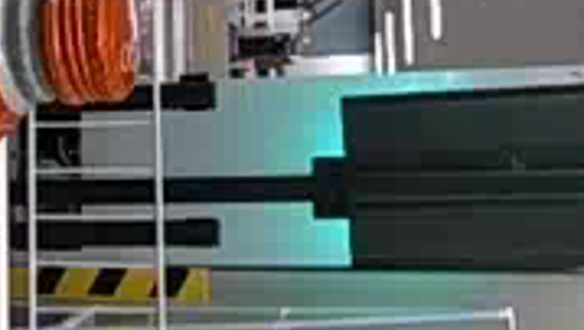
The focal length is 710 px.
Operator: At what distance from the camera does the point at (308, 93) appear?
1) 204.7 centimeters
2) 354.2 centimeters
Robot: 1
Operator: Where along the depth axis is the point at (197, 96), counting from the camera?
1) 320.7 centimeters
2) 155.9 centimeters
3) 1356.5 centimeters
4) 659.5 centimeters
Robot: 2
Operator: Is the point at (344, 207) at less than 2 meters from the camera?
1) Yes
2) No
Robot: 1
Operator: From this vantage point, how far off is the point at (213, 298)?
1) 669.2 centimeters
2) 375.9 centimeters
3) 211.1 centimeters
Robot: 3
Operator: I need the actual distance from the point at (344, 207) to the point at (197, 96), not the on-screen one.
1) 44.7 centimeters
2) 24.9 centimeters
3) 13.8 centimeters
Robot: 1
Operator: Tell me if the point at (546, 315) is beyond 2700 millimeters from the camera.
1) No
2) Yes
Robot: 1
